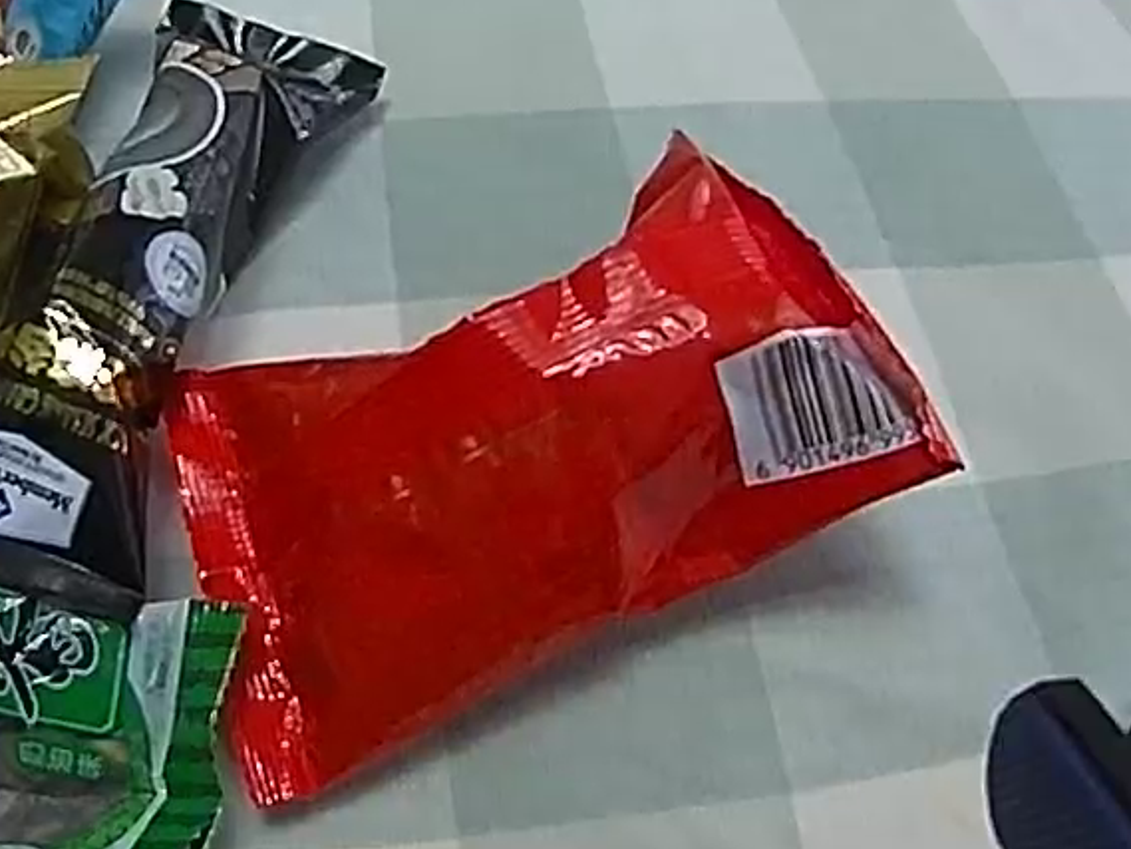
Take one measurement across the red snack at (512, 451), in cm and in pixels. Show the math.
Actual size ≈ 11.1 cm
Edge pixels: (219, 600), (845, 282)
Apparent size = √((845 - 219)² + (600 - 282)²) = 702 px
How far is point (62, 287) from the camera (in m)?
0.191
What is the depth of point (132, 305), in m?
0.194
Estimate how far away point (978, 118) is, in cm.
28.1
